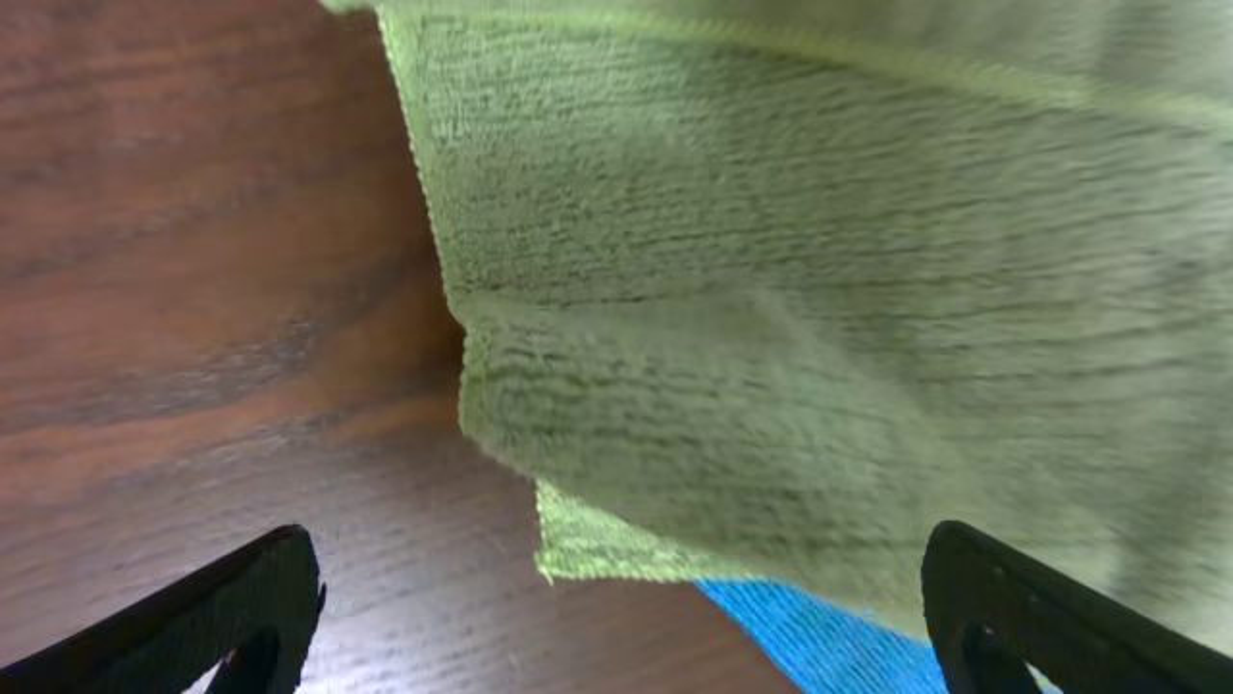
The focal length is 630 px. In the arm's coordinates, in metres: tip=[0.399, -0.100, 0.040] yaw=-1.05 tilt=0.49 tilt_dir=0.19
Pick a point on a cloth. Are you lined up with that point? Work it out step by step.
Cloth: at (833, 222)
Going straight down, the gripper lands at: (577, 511)
Error right in the picture: about 0.050 m
Error up in the picture: about 0.063 m
Picture right, in the arm's axes = (cos(yaw), sin(yaw)) = (cos(-1.05), sin(-1.05)) = (0.498, -0.867)
Picture up, in the arm's axes = (-sin(yaw), cos(yaw)) = (0.867, 0.498)
Move = error right * picture right + error up * picture up = 0.050 * (0.498, -0.867) + 0.063 * (0.867, 0.498) = (0.080, -0.012) m
Target = tip + move = (0.399, -0.100) + (0.080, -0.012) = (0.479, -0.112) m
Length of the move = sqrt(0.080^2 + (-0.012)^2) = 0.081 m
Lined up (within 0.02 m)? 0.081 >= 0.02, so no
